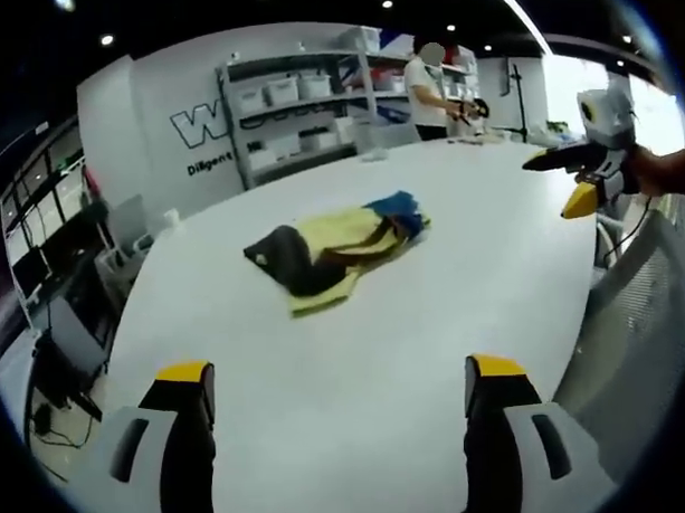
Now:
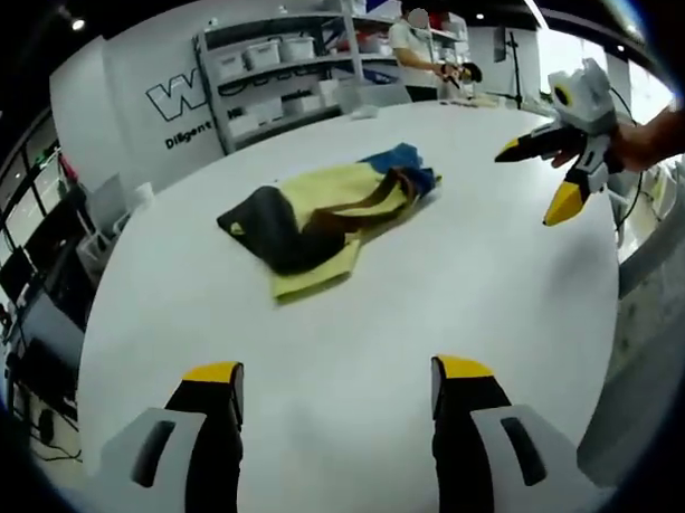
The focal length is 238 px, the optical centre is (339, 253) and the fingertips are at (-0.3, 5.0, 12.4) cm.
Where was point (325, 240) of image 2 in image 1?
[330, 271]
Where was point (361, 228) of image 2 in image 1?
[359, 263]
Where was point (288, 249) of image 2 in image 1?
[303, 278]
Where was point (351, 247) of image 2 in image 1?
[350, 278]
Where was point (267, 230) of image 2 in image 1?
[287, 262]
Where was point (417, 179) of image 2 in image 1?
[407, 224]
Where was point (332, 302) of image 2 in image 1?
[336, 319]
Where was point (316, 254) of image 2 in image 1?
[323, 282]
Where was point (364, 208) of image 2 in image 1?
[362, 248]
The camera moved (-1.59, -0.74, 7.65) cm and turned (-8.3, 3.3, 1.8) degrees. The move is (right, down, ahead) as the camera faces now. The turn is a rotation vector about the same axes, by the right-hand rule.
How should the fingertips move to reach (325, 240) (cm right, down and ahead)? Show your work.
In image 1: (330, 271)
Lens distortion: small
Without the rotation = (330, 271) rotated by (8.3, -3.3, -1.8) degrees = (316, 237)
Disparity in x = 316 − 325 = -9 px, too small to triangulate
Estimated depth ≈ 24.1 cm
Right of the camera = (x − centre x) × depth / focal length = (325 − 339) × 24.1 / 238 = -1.4 cm
Down from the camera = (y − centre y) × depth / focal length = (240 − 253) × 24.1 / 238 = -1.3 cm
Offset = (right, down, depth) − fingertips = (-1.4, -1.3, 24.1) − (-0.3, 5.0, 12.4) = (-1.1, -6.3, 11.7) cm
Is that point where the fingertips would close? no
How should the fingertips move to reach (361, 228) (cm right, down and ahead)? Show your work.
In image 1: (359, 263)
Lens distortion: small
Without the rotation = (359, 263) rotated by (8.3, -3.3, -1.8) degrees = (345, 228)
Disparity in x = 345 − 361 = -16 px
Pixels from centre = 345 − 339 = 6 px
Depth = (focal length × move right − pixels from centre × move ahead) / disparity = (238 × (-1.59) − 6 × 7.65) / (-16) = (-378.42 − 45.9) / (-16) = -424.32 / (-16) = 26.5 cm
Right of the camera = (x − centre x) × depth / focal length = (361 − 339) × 26.5 / 238 = 2.4 cm
Down from the camera = (y − centre y) × depth / focal length = (228 − 253) × 26.5 / 238 = -2.8 cm
Offset = (right, down, depth) − fingertips = (2.4, -2.8, 26.5) − (-0.3, 5.0, 12.4) = (2.7, -7.8, 14.1) cm
Is that point where the fingertips would close? no
